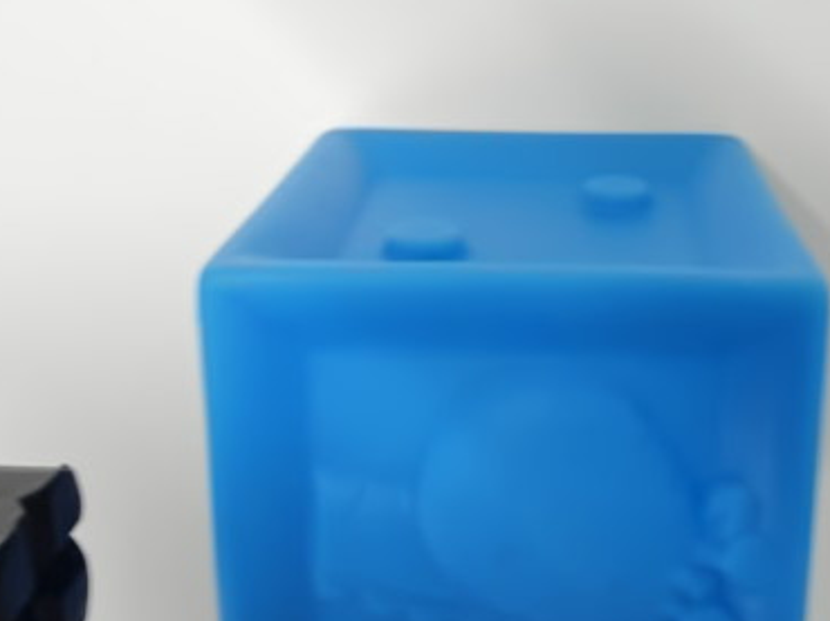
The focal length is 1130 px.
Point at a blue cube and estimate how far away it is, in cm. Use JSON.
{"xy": [519, 364], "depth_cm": 9.8}
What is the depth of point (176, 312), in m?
0.151
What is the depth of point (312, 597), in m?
0.102
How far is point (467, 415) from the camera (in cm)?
9.9
